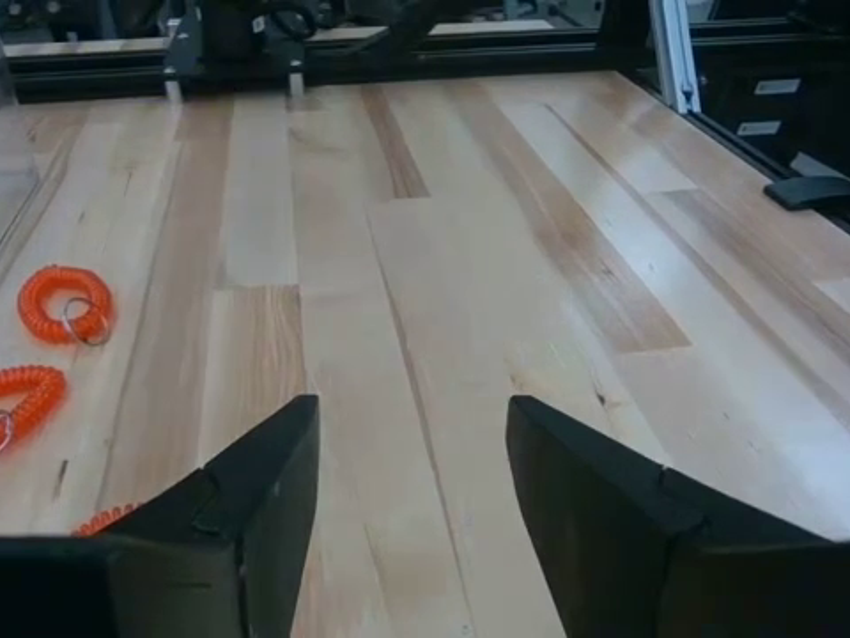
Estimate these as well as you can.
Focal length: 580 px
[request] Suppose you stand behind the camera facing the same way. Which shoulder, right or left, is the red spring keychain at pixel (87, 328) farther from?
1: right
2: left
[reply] 1: right
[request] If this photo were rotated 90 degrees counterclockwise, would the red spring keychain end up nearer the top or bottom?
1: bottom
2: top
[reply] 1: bottom
